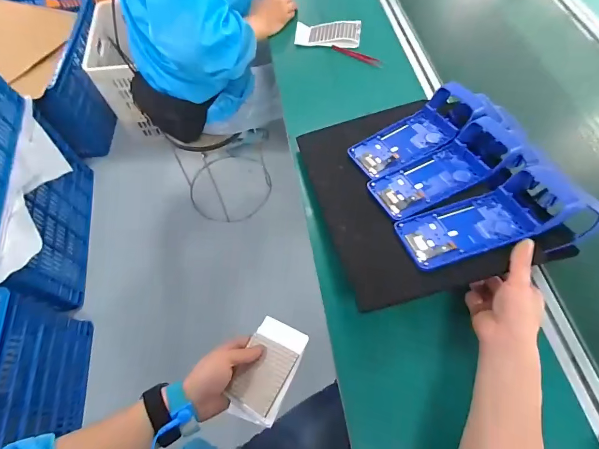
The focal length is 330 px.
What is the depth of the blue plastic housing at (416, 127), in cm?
53.7
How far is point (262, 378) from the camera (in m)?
0.45
